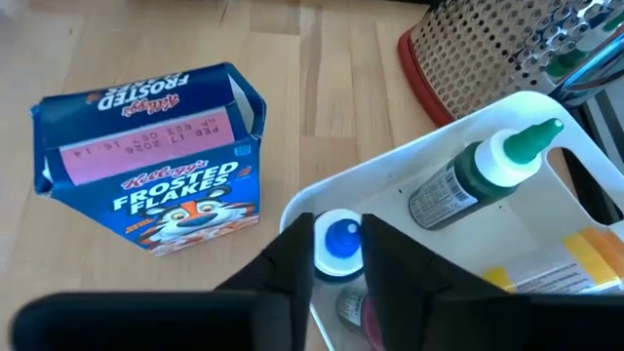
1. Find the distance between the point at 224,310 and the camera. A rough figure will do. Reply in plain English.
Close to 34 mm.
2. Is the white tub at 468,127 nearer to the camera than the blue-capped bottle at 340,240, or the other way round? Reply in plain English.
Going with the blue-capped bottle.
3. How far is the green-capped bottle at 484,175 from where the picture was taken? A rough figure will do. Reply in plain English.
The green-capped bottle at 484,175 sits about 167 mm away.
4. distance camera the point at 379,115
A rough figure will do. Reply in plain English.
Somewhere near 277 mm.
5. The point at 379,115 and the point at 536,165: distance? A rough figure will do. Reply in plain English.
The distance is about 140 mm.
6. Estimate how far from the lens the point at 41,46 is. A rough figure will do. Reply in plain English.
About 262 mm from the camera.
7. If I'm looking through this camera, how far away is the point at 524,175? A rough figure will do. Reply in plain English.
It's 156 mm away.
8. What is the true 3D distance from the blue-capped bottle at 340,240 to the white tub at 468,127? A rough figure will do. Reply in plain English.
It's about 126 mm.
